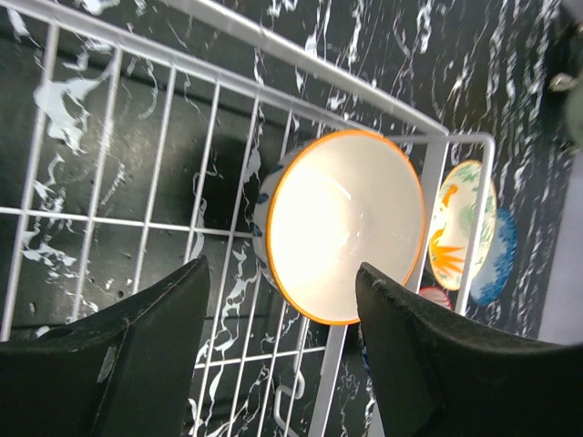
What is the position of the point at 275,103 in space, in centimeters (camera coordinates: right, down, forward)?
(-0.6, -7.2, 21.8)

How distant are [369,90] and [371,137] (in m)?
0.026

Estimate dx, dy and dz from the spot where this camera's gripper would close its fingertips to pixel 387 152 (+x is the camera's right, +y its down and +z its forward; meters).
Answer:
(0.062, -0.059, 0.060)

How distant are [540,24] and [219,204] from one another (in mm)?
576

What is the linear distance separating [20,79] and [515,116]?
23.08 inches

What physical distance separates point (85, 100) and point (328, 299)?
18.2 centimetres

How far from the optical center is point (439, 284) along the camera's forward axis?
33.6 cm

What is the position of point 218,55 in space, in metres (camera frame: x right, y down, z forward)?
(-0.045, -0.113, 0.243)

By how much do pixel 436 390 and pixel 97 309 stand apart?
21.4cm

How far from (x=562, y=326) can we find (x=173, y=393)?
866 millimetres

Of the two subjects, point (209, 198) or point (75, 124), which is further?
point (209, 198)

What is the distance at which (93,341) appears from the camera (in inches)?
2.44

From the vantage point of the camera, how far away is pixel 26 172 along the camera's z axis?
0.190m

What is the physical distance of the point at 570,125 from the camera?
1.918 ft

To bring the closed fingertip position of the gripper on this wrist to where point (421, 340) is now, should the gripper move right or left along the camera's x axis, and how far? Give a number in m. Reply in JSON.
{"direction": "right", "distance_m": 0.030}

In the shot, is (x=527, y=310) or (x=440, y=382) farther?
(x=527, y=310)

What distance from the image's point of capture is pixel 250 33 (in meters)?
0.142

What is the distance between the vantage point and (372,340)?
113 millimetres

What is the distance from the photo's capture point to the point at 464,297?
0.200 m

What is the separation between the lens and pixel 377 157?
0.212 meters

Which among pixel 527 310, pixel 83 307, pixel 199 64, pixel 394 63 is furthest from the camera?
pixel 527 310

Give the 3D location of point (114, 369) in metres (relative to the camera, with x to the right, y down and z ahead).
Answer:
(-0.032, 0.028, 0.067)

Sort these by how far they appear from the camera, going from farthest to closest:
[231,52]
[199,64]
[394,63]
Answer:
[394,63], [231,52], [199,64]

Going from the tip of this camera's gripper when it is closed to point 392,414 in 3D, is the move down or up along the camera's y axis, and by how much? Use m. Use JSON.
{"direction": "down", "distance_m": 0.032}

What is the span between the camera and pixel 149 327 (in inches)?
3.30

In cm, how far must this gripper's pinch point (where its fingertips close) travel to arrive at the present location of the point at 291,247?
6.4
